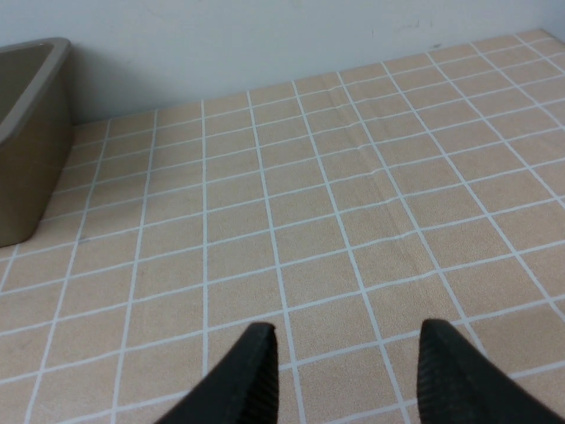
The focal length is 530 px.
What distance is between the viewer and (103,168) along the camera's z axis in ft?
1.622

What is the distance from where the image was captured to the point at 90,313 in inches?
13.67

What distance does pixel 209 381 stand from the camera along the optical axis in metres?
0.090

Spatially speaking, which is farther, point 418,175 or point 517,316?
point 418,175

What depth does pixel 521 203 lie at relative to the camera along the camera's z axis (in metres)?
0.350

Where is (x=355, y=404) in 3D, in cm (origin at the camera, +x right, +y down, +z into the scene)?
(3.6, 9.4, 25.9)

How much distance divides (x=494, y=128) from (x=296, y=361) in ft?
0.868

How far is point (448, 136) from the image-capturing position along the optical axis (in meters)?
0.430

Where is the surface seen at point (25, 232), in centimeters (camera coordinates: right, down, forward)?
(-19.1, 1.5, 41.9)

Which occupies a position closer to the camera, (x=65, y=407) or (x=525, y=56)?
(x=65, y=407)

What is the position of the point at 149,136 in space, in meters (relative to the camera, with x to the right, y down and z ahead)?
(-0.127, -0.072, 0.529)

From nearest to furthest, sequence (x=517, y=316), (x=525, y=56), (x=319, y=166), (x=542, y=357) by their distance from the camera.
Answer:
(x=542, y=357) < (x=517, y=316) < (x=319, y=166) < (x=525, y=56)

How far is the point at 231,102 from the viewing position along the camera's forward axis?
55.5cm

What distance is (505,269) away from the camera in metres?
0.307

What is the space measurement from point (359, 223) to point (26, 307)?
0.226 meters

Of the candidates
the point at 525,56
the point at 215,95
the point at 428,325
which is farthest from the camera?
the point at 215,95

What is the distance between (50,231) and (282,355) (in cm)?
23.5

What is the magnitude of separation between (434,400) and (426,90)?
1.442 feet

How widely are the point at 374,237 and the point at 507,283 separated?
9.0cm

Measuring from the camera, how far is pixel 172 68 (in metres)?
0.556

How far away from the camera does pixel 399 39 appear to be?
553mm

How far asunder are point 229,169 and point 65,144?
16.7 centimetres

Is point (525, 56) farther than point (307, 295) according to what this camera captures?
Yes
